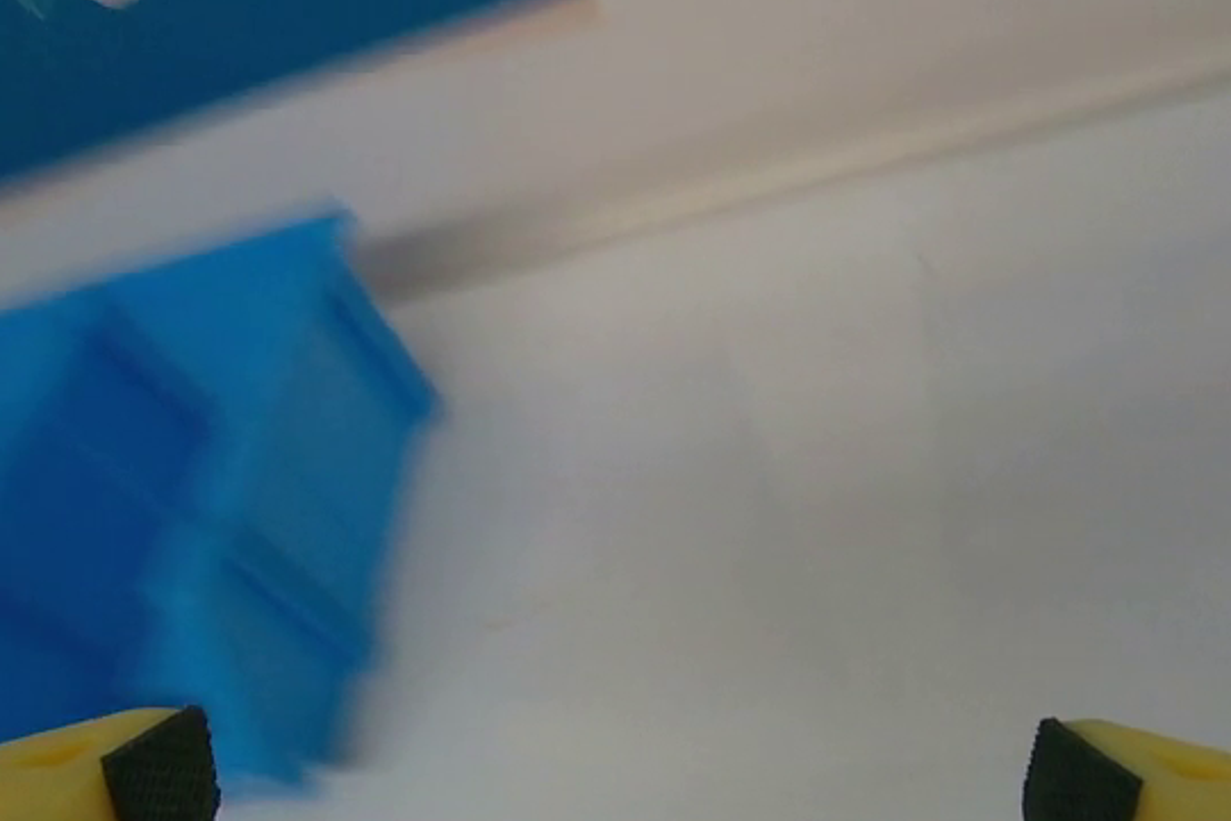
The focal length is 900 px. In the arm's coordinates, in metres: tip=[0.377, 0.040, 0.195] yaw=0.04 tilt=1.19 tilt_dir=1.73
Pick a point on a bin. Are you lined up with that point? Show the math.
Bin: pixel (137, 508)
Going straight down, the gripper lands: below the picture
Gap right in the picture ≈ -0.303 m
Gap up in the picture ≈ 0.220 m
Picture right, in the arm's axes = (cos(yaw), sin(yaw)) = (cos(0.04), sin(0.04)) = (0.999, 0.040)
Picture up, in the arm's axes = (-sin(yaw), cos(yaw)) = (-0.040, 0.999)
Move = gap right * picture right + gap up * picture up = -0.303 * (0.999, 0.040) + 0.220 * (-0.040, 0.999) = (-0.311, 0.208) m
New position = tip + move = (0.377, 0.040) + (-0.311, 0.208) = (0.066, 0.248) m
Distance to move = sqrt((-0.311)^2 + 0.208^2) = 0.374 m
Lined up (within 0.02 m)? 0.374 >= 0.02, so no
